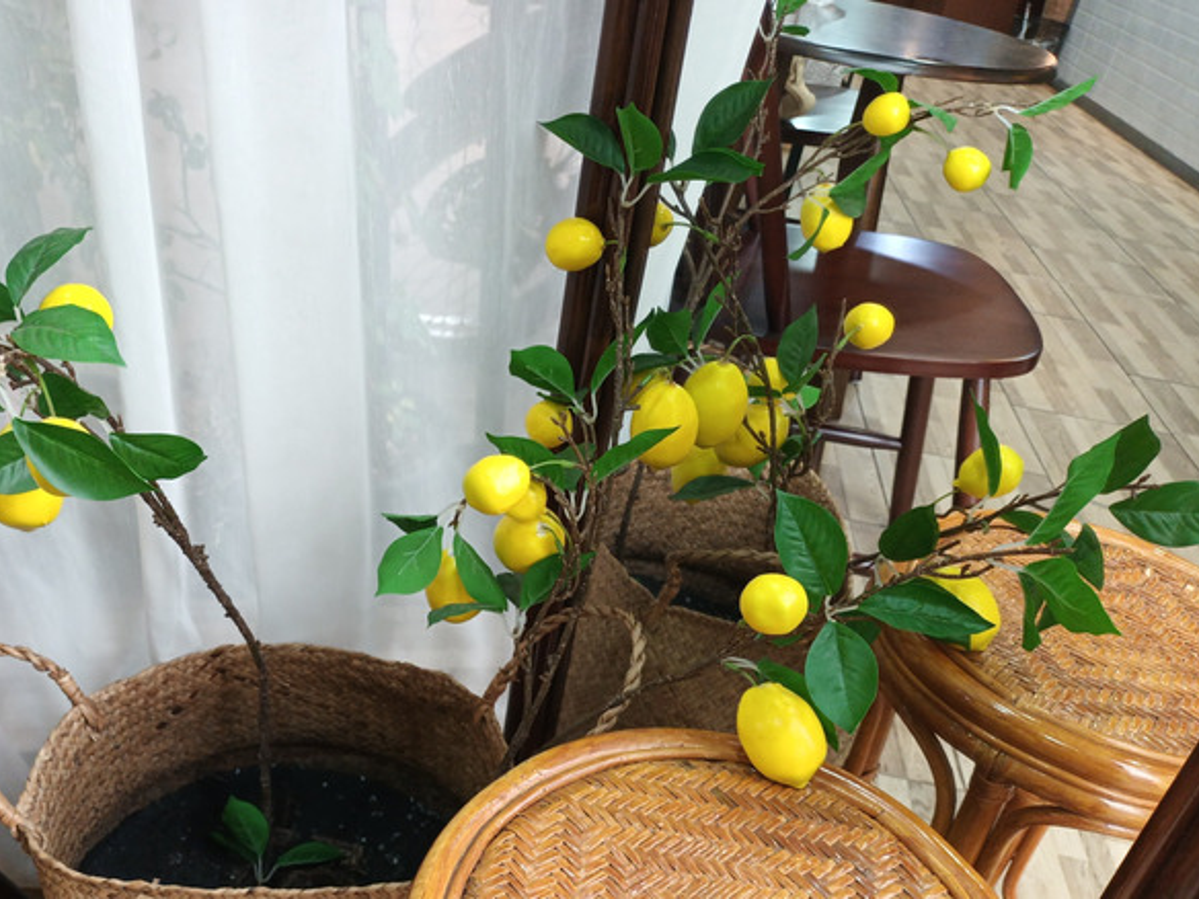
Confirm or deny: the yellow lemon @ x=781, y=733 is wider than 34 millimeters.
Yes.
